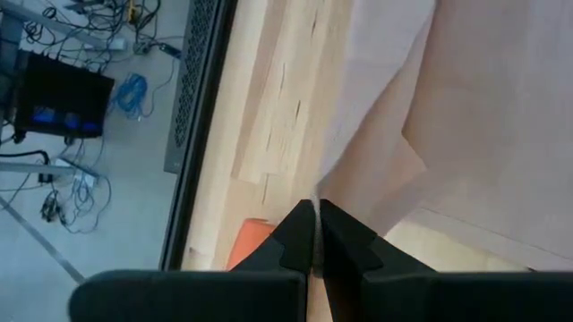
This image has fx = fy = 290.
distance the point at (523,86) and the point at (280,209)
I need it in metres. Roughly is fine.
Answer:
0.23 metres
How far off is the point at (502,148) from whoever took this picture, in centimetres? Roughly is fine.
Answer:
21 centimetres
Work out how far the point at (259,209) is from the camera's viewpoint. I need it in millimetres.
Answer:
323 millimetres
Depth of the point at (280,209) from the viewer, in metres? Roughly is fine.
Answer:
0.31 metres
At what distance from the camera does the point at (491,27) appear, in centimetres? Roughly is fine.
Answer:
22 centimetres
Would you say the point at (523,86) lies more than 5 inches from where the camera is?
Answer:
Yes
